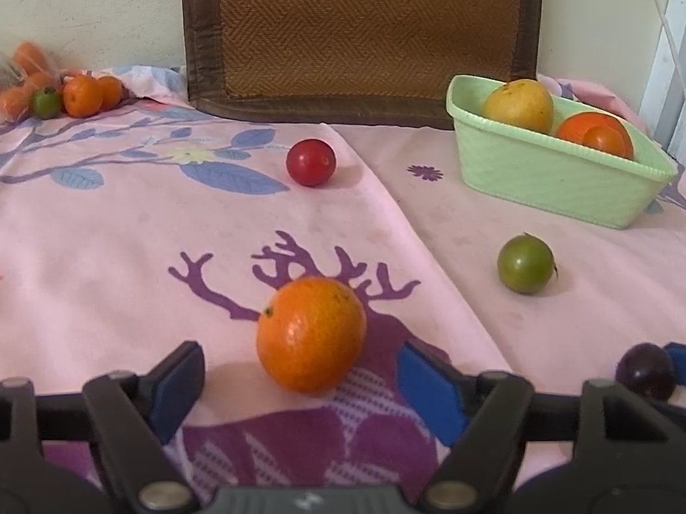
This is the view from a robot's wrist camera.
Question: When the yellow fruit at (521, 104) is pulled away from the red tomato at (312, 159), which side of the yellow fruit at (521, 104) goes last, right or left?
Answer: Left.

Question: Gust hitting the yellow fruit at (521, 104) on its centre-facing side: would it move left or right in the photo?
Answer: Right.

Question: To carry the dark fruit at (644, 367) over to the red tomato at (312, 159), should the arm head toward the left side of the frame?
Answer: Yes.

